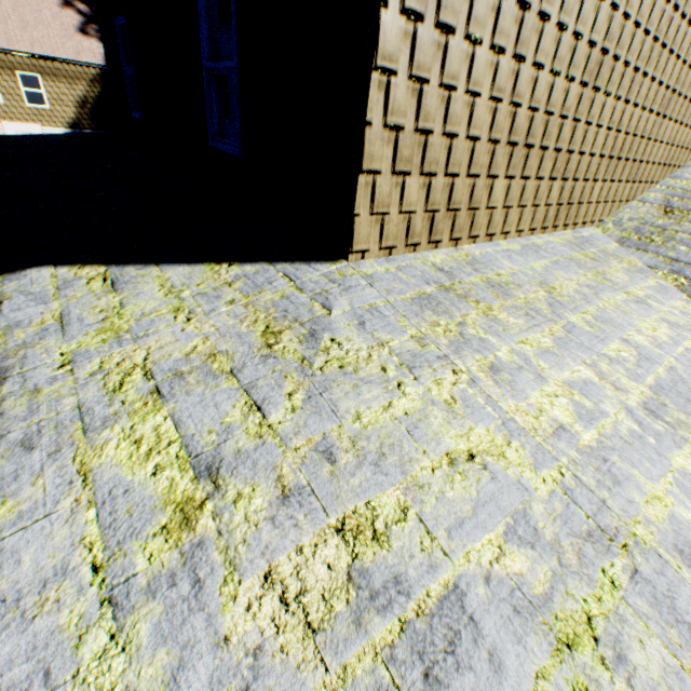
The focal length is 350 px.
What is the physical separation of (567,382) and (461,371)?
0.79m

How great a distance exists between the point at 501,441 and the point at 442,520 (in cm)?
62

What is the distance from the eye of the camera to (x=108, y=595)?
111cm

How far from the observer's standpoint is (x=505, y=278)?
10.9 ft

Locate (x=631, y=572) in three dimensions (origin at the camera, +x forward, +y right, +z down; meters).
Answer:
(1.46, 1.21, 0.96)

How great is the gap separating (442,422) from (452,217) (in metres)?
2.30

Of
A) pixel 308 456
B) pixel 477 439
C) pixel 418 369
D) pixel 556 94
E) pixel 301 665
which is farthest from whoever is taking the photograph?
pixel 556 94

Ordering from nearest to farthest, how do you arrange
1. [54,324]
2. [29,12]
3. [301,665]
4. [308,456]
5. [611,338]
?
[301,665] → [308,456] → [54,324] → [611,338] → [29,12]

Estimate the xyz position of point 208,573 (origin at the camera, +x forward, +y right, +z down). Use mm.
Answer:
(1146, -453, 758)

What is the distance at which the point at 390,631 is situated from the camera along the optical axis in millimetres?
1122

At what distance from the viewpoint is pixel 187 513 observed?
130cm

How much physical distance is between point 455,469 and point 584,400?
3.99 ft

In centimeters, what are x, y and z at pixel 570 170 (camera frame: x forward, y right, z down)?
(424, 276, -215)

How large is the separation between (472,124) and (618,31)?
2.16 meters

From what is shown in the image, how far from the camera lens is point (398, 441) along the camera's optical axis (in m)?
1.67

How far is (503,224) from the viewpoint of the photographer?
12.9 feet

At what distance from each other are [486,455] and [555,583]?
0.55 metres

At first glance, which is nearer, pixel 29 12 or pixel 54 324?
pixel 54 324

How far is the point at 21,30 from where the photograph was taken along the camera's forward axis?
18906mm

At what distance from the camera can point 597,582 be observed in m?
1.40

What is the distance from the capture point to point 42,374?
1936 mm

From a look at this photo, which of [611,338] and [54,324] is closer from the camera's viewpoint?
[54,324]
